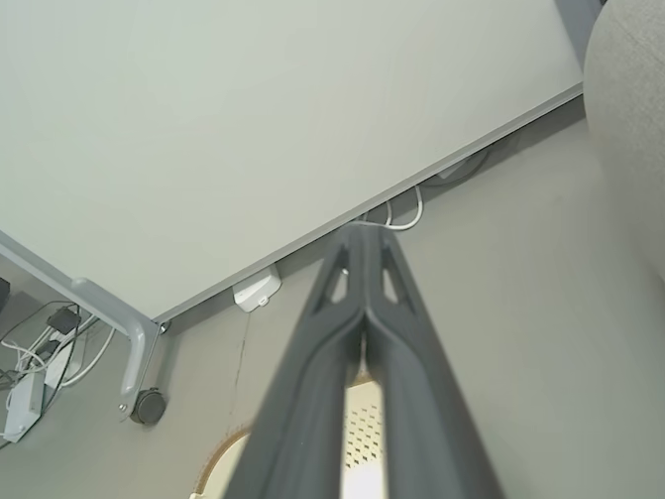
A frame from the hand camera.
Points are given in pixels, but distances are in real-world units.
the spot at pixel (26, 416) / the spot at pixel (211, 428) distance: 66.4 cm.
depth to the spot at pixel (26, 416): 122.4 cm.
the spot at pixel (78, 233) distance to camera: 86.8 cm.
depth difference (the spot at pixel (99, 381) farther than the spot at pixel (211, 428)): 32.8 cm.
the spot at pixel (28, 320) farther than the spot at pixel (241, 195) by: 92.1 cm.
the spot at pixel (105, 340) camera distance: 127.9 cm.
